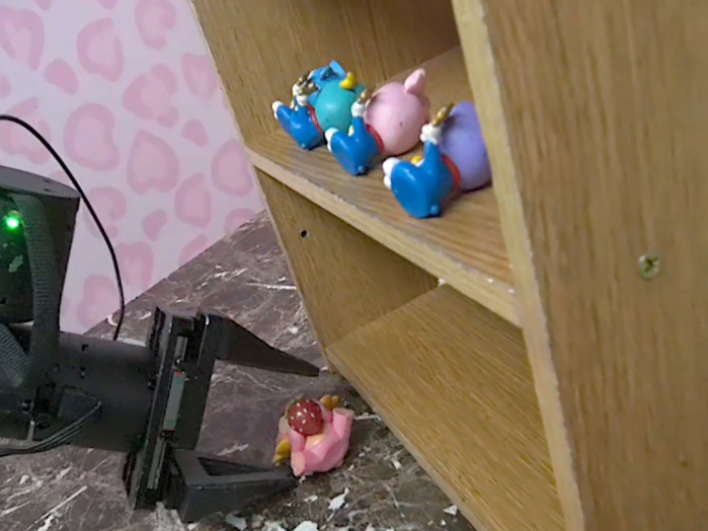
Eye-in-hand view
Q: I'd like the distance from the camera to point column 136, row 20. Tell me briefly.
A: Looks like 84.4 cm.
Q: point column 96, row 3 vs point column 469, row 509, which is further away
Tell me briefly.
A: I'd go with point column 96, row 3.
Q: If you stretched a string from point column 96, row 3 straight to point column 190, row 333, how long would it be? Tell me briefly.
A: Approximately 58.3 cm.
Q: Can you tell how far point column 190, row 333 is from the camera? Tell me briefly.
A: 36.3 cm or so.
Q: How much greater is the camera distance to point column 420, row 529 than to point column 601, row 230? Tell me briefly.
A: Close to 17.8 cm.
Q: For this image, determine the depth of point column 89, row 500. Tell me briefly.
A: 47.6 cm.
